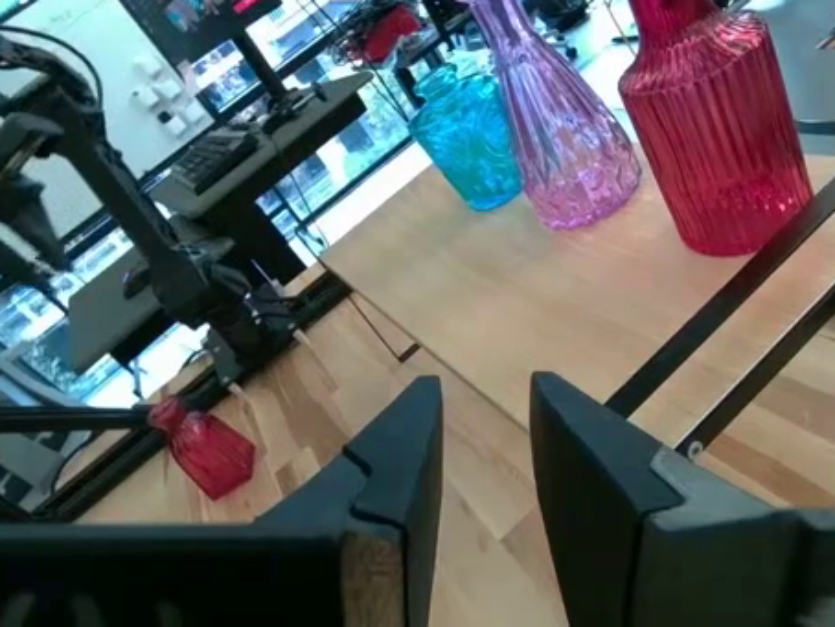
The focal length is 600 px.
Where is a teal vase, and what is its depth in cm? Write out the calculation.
Position in the image: (460, 131)
Opposite edges: (445, 67), (479, 210)
Apparent span = √((479 - 445)² + (210 - 67)²) = 147 px
True span ≈ 10.3 cm
Distance = focal length × true span / apparent span = 600 × 10.3 / 147 = 42.0 cm
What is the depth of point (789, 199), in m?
0.250
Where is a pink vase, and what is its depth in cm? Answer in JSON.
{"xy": [701, 87], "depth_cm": 22.5}
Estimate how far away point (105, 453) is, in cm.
81.0
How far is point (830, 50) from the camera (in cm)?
220.4
